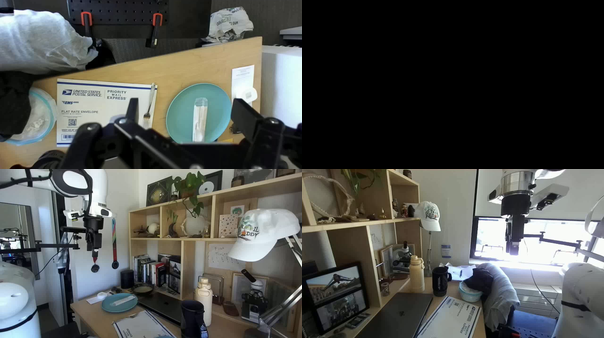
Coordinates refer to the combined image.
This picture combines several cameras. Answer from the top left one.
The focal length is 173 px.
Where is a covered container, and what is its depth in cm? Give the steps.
Location: (37, 117)
Endpoints: (24, 144), (48, 93)
Span in the image = sqrt((48 - 24)^2 + (144 - 93)^2) = 56 px
Real span: about 16.3 cm
Distance from the camera = focal length * real span / span in the image = 173 * 16.3 / 56 = 50.4 cm
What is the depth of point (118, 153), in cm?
11.6
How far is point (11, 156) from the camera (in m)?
0.60
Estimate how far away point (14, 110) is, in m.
0.45
